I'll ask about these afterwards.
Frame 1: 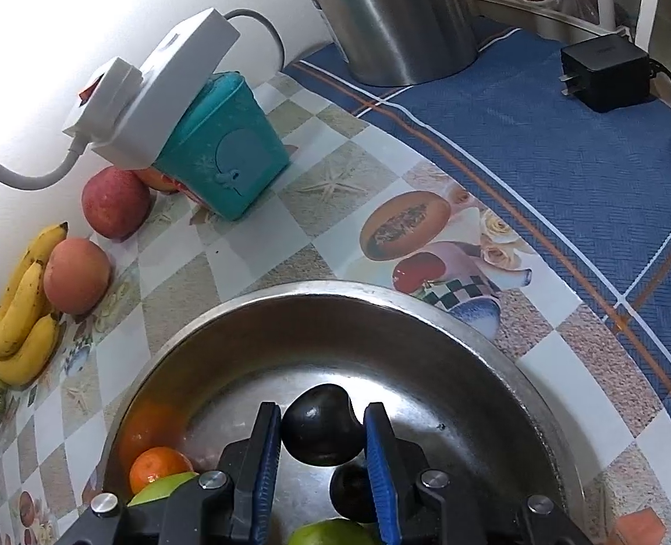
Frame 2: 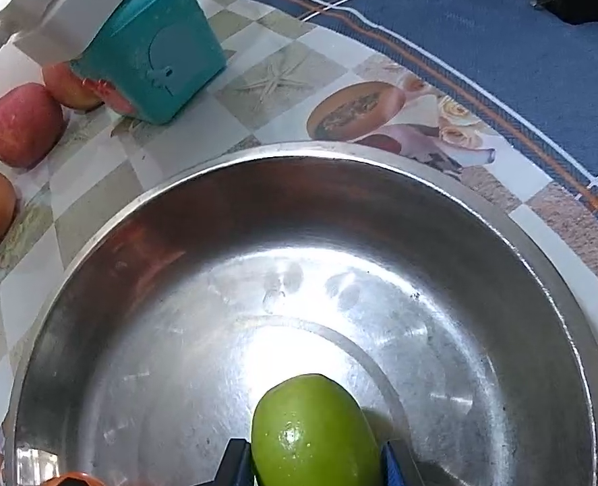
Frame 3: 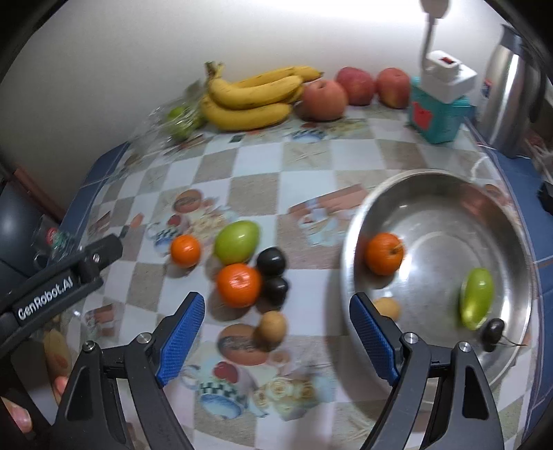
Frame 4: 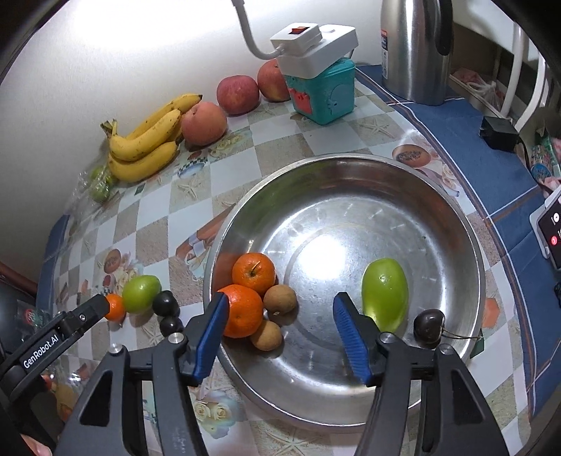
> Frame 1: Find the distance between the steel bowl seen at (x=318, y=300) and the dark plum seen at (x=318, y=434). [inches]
2.3 inches.
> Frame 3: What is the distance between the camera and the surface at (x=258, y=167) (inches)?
10.7 inches.
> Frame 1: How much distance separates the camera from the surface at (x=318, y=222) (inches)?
8.6 inches.
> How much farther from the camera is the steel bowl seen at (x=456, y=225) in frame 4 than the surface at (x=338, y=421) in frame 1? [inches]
1.2 inches.
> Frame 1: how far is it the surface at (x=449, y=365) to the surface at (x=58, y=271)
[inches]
12.4 inches.
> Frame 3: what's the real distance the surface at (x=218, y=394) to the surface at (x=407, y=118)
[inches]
18.2 inches.
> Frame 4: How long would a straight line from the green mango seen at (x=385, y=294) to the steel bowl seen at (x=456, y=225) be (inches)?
3.8 inches.
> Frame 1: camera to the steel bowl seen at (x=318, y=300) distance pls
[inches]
5.9 inches.
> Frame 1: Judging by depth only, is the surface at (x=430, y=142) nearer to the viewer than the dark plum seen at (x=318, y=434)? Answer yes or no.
No.
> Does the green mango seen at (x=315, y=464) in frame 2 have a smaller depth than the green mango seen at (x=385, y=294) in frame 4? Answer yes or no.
Yes.
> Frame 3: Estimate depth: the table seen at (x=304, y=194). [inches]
9.3 inches.
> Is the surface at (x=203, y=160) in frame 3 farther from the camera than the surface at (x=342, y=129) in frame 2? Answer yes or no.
Yes.
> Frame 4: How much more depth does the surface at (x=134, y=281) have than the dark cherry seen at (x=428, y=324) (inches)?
2.7 inches.
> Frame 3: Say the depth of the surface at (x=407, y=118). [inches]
10.5 inches.
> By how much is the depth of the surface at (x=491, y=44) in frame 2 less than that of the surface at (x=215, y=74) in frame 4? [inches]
3.8 inches.
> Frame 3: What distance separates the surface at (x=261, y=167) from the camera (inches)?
10.6 inches.
